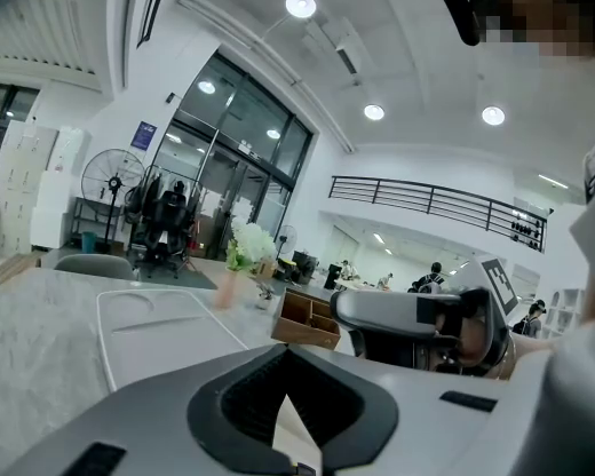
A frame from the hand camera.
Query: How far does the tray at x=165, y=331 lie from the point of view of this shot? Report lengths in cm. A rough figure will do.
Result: Roughly 20 centimetres from the viewpoint.
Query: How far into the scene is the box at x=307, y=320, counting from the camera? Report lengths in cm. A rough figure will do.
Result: About 50 centimetres.
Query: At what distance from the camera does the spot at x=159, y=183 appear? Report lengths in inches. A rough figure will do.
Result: Estimated at 90 inches.
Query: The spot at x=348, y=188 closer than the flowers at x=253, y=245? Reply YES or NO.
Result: NO
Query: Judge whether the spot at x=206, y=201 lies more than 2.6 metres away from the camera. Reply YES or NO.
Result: YES
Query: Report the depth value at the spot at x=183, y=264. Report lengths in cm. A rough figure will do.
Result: Estimated at 255 centimetres.
